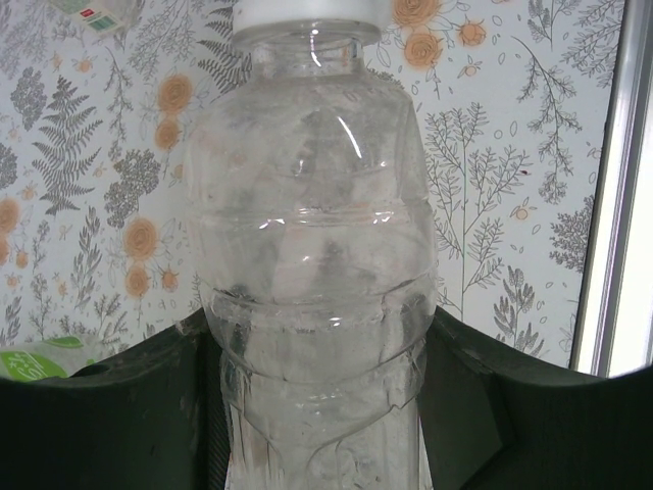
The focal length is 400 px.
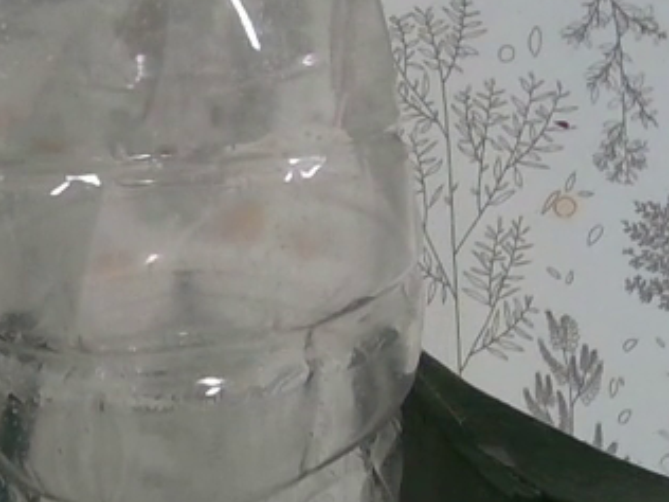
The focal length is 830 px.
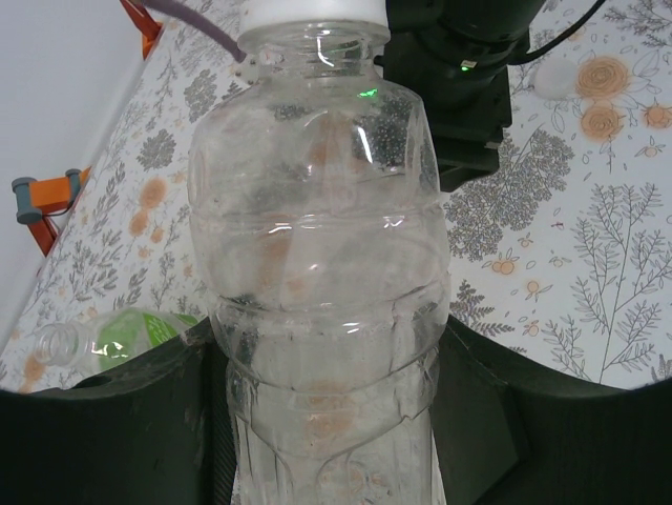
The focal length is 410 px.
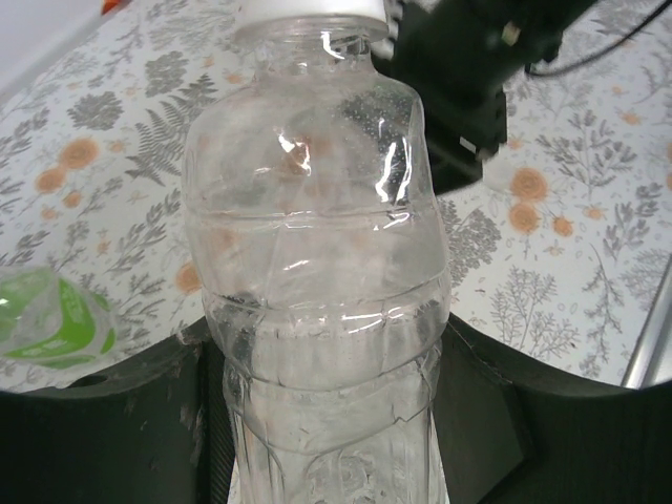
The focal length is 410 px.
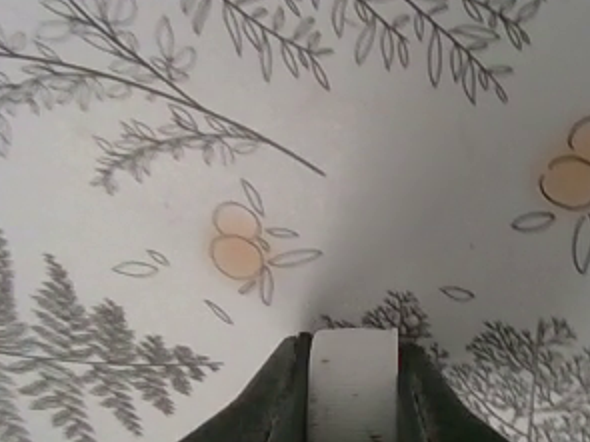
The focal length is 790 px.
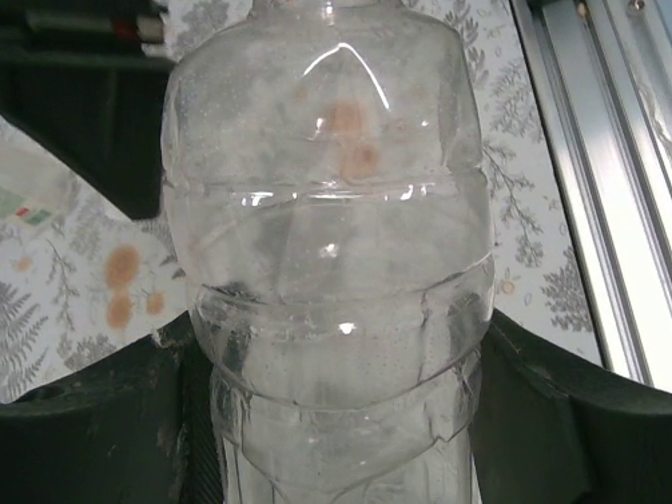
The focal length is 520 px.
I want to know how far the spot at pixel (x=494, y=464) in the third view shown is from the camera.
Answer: ~0.075m.
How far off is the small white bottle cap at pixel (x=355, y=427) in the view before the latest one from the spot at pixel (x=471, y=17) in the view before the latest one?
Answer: ~0.069m.
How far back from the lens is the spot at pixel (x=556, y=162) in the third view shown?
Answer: ~0.339m.
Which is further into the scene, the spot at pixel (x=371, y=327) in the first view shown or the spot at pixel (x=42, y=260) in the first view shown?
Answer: The spot at pixel (x=42, y=260) in the first view shown.
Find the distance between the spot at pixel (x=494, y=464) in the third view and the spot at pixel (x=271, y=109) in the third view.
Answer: ~0.077m.
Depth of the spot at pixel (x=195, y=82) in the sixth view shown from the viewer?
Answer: ~0.083m.
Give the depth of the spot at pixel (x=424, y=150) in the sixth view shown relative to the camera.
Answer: ~0.078m.
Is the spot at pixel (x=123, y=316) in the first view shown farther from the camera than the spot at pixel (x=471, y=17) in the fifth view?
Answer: Yes.
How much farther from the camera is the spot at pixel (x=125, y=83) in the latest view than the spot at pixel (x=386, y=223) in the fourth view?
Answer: 0.124m.
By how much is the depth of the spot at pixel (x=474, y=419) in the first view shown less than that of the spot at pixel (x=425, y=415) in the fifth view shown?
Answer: 0.033m.
